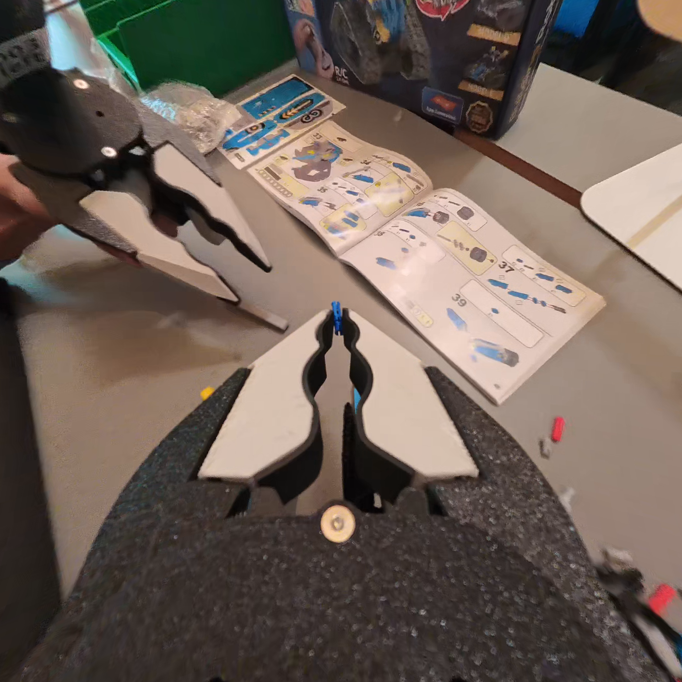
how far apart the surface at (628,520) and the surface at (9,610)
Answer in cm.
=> 37.3 centimeters.
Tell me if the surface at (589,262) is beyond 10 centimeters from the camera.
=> Yes.
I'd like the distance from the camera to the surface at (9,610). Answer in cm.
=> 17.1 centimeters.
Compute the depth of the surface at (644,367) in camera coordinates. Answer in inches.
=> 8.0 inches.
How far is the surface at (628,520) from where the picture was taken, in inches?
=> 6.7 inches.
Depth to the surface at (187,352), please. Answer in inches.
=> 10.0 inches.
